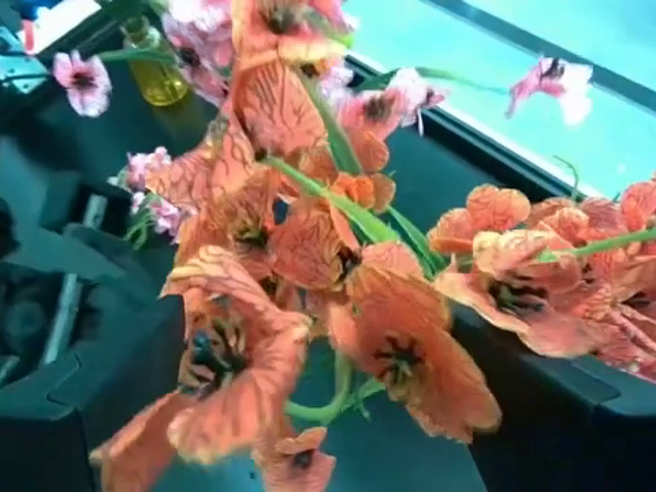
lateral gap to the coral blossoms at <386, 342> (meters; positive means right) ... 0.015
